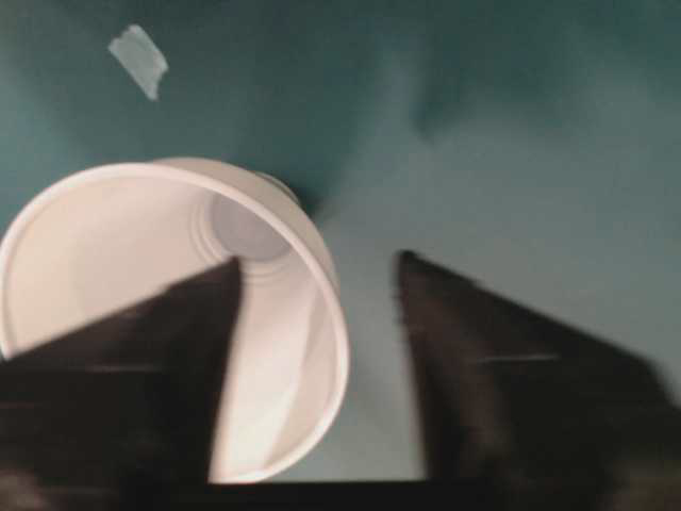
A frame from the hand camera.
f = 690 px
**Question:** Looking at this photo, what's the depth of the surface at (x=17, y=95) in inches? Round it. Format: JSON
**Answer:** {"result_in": 8}

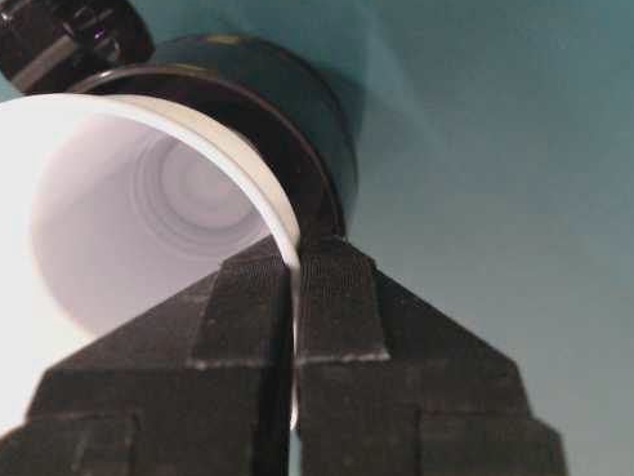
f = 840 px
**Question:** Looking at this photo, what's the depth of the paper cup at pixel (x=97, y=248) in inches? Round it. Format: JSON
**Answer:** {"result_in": 7}

